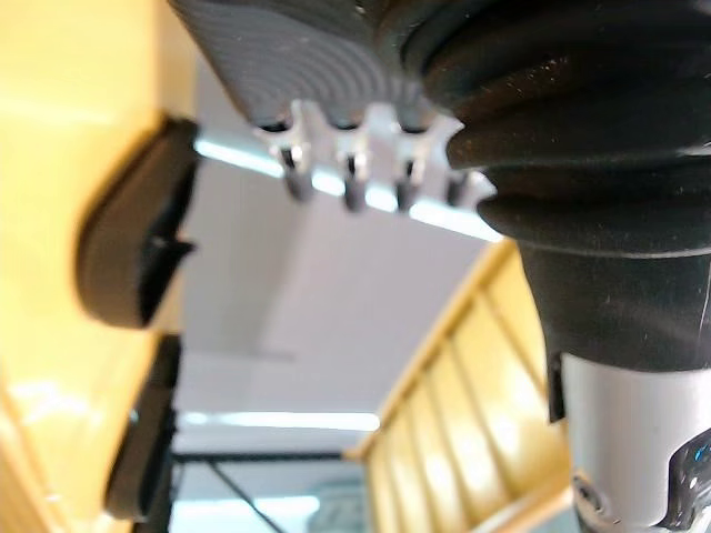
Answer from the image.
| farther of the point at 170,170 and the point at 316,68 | The point at 170,170. |
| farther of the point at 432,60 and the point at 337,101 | The point at 337,101. |
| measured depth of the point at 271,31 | 7.1 cm. |
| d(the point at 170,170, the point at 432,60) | 32.4 cm. |
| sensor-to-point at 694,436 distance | 7.3 cm. |
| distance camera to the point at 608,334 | 7.5 cm. |
